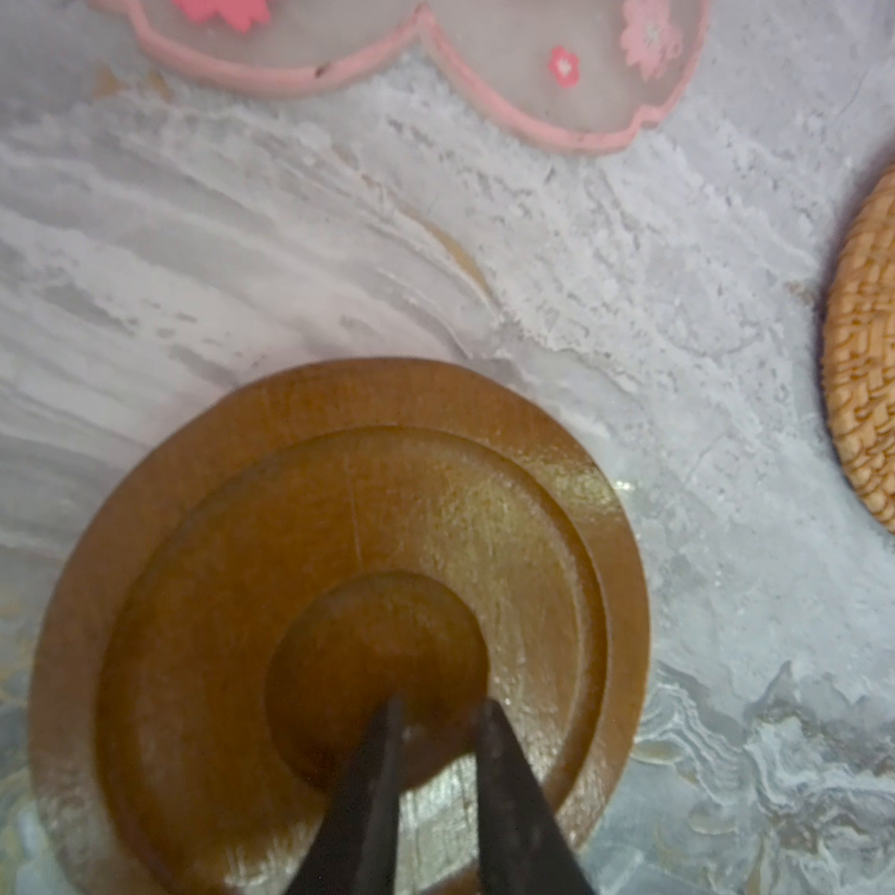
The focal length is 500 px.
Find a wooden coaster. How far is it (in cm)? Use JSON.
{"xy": [372, 535], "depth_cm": 8.9}
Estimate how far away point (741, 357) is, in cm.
11.7
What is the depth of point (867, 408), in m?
0.121
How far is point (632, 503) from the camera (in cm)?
11.2
